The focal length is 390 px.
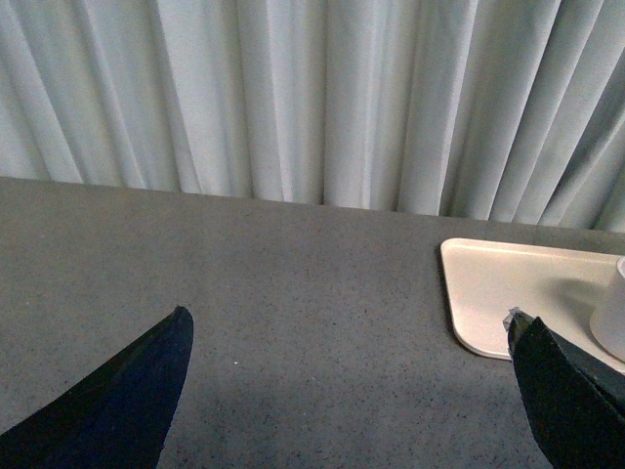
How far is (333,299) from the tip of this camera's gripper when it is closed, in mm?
376

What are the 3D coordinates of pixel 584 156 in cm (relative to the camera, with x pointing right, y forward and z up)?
(40.4, 57.2, 12.3)

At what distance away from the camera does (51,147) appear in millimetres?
695

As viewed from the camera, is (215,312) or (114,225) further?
(114,225)

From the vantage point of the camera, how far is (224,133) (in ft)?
2.213

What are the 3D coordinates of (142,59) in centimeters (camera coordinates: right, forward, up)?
(-26.6, 60.4, 28.3)

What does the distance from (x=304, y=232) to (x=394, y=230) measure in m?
0.144

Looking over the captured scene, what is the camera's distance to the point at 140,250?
56.0cm

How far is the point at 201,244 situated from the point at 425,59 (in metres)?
0.414

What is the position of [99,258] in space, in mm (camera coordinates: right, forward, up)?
(-297, 540, -25)

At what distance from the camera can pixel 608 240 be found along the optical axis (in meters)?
0.603

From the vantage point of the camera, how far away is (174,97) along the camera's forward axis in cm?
59.9

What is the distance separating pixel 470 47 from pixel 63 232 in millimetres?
656

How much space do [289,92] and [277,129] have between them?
59mm

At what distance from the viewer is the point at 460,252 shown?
0.568 m

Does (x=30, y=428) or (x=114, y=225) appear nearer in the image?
(x=30, y=428)

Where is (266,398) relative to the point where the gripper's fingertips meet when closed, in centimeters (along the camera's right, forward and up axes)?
(-5.0, 24.9, -12.1)

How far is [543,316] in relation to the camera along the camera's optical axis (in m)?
0.453

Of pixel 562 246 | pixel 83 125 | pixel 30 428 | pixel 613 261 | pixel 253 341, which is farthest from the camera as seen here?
pixel 83 125

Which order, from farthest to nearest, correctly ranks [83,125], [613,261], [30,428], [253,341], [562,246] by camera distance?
[83,125]
[562,246]
[613,261]
[253,341]
[30,428]

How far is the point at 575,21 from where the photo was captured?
0.460 metres

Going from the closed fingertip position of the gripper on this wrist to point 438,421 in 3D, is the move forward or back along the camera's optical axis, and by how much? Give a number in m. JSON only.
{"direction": "forward", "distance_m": 0.231}

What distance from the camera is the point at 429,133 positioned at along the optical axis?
585 millimetres

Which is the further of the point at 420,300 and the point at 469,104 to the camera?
the point at 469,104

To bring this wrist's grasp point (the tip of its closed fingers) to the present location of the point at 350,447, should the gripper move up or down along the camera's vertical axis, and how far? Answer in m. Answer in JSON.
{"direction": "down", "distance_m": 0.146}

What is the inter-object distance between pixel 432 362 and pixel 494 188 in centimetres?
35.1

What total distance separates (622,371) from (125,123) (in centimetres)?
75.2
